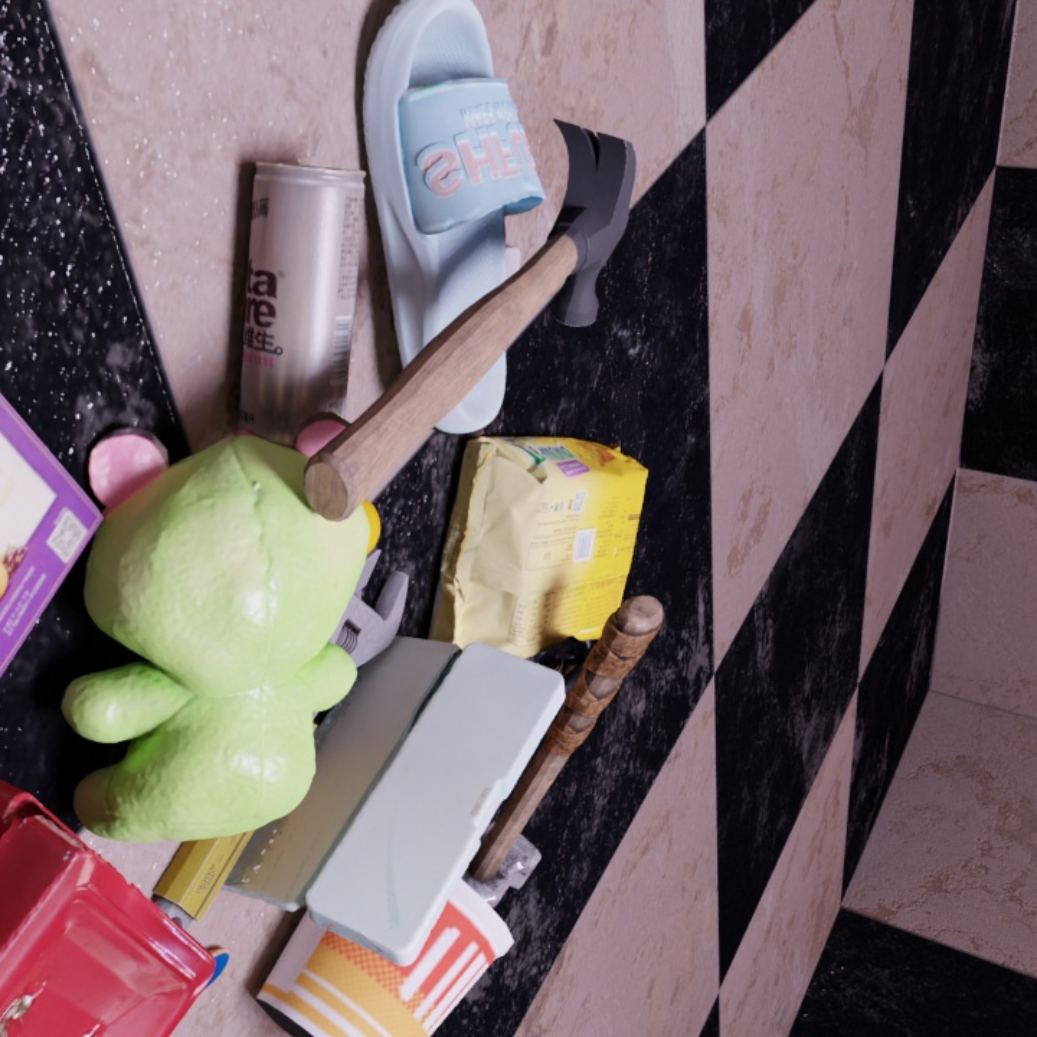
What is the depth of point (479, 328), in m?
0.641
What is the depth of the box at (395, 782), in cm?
75.2
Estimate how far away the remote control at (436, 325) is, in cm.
82.0
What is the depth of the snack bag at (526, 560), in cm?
95.5
